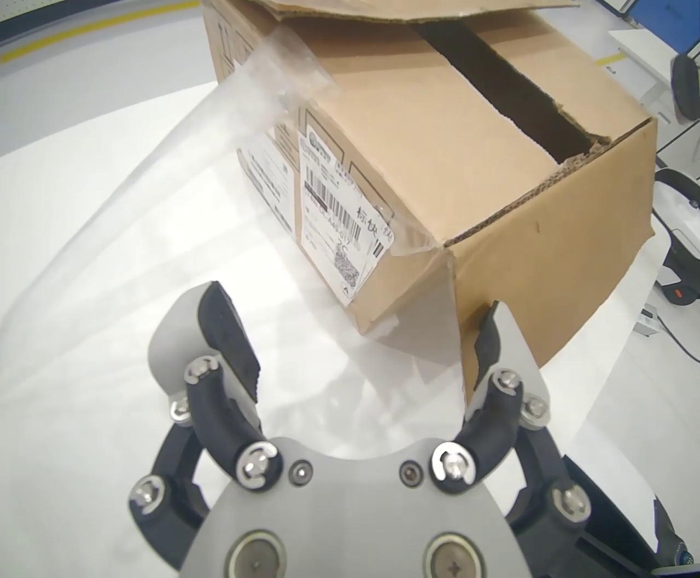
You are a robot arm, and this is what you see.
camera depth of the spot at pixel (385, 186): 5 in
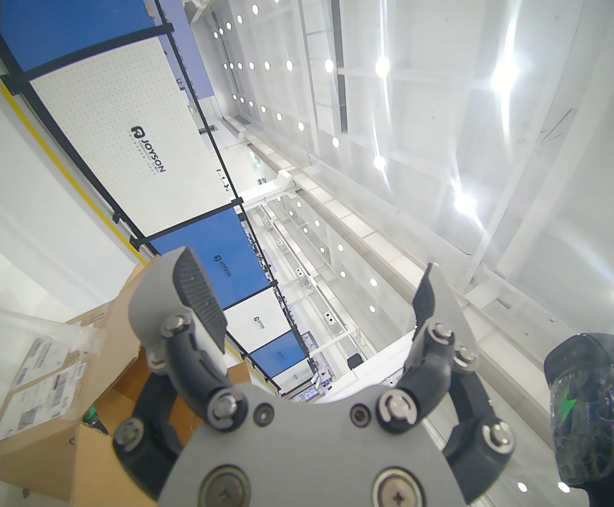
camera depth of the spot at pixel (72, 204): 63 in
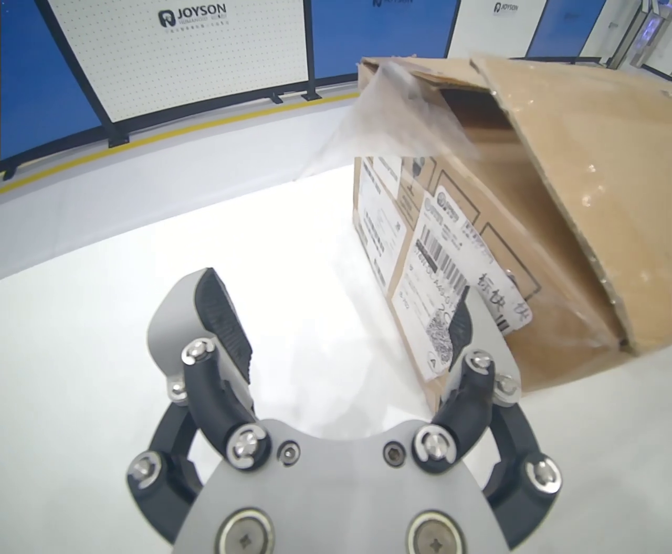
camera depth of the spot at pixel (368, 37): 79 in
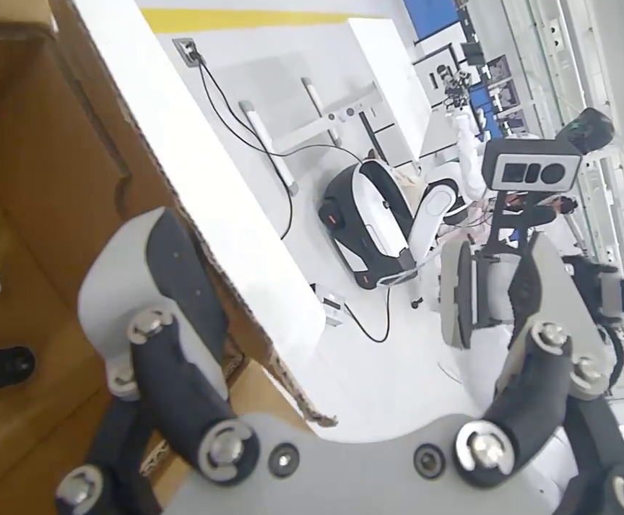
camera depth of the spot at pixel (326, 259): 74 in
